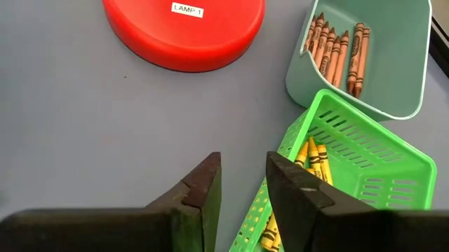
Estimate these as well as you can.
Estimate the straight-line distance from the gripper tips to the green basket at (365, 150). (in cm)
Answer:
13.8 cm.
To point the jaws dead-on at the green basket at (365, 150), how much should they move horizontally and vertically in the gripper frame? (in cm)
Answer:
Right by 10.9 cm / down by 3.1 cm.
